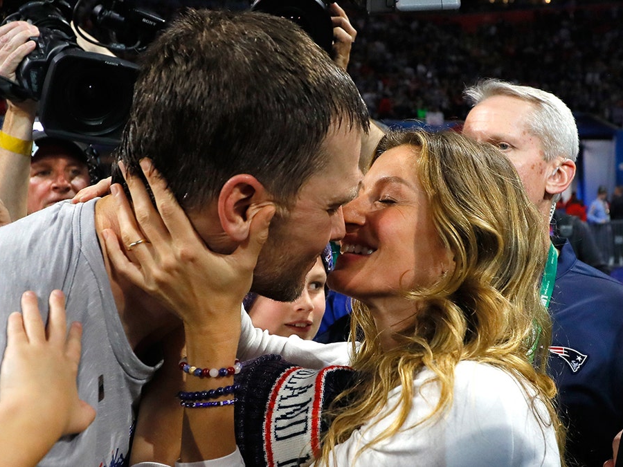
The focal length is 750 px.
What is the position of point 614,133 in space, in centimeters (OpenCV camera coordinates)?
(672, -223, 1664)

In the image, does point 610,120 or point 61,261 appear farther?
point 610,120

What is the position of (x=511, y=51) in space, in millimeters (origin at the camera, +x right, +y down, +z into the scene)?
(5847, -5331, 21935)

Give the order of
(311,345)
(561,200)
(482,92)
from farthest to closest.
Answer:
(561,200), (482,92), (311,345)

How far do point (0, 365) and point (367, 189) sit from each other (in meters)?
0.91

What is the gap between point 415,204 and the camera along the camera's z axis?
167 cm

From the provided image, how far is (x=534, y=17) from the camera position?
23333 mm

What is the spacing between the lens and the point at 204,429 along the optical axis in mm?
1371

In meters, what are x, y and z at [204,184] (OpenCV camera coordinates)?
(-0.18, -0.08, 1.24)

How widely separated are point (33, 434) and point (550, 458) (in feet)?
3.03

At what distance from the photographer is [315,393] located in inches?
62.1

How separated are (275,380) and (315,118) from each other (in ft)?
2.14

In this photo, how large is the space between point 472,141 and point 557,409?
717 millimetres

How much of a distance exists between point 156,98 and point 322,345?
1.13m

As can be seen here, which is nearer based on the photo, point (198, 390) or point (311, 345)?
point (198, 390)

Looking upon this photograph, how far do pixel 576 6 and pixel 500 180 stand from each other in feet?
79.4

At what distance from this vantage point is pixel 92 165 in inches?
123

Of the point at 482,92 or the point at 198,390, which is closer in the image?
the point at 198,390

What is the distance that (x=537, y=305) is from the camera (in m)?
1.68

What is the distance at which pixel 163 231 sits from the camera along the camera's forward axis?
1277 mm

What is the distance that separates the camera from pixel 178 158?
122cm

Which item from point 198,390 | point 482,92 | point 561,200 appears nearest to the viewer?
point 198,390

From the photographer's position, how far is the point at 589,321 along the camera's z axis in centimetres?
222
